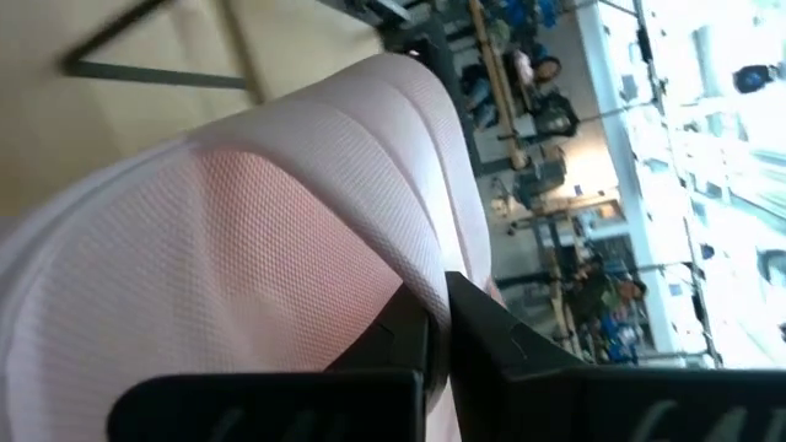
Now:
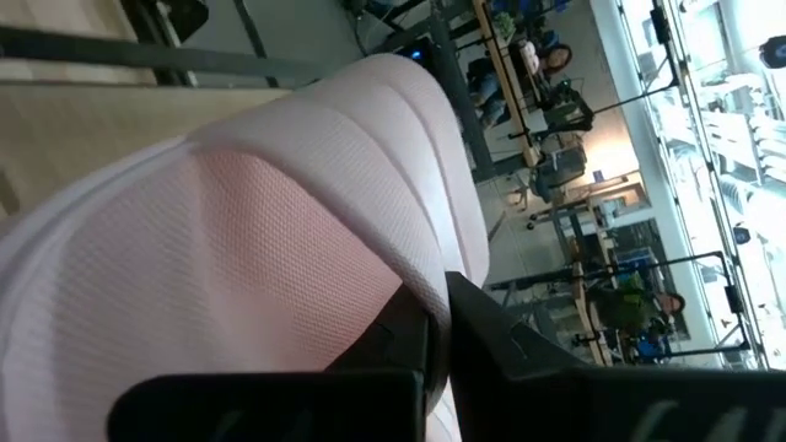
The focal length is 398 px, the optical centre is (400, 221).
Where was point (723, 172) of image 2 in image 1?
[695, 191]
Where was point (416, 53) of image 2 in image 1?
[415, 52]
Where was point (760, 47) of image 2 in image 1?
[734, 74]
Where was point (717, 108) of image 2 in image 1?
[691, 129]
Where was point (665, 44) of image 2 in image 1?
[647, 62]
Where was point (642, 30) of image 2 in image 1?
[626, 51]
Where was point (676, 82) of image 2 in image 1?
[654, 101]
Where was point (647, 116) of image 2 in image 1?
[626, 133]
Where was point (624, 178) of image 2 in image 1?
[601, 193]
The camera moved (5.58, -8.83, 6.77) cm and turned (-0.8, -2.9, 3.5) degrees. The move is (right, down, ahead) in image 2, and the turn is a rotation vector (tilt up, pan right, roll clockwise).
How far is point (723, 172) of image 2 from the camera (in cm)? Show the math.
Same point in image 1: (695, 191)
Lens distortion: small
Corrected for the turn = (695, 191) rotated by (0.8, 2.9, -3.5) degrees = (725, 165)
Disparity in y = 165 - 172 = -7 px, too small to triangulate
Depth: about 354.4 cm
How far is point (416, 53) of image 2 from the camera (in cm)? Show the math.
Same point in image 1: (415, 52)
Lens distortion: small
Corrected for the turn = (415, 52) rotated by (0.8, 2.9, -3.5) degrees = (425, 44)
Disparity in x = 425 - 416 = 9 px, too small to triangulate
Depth: about 274.4 cm
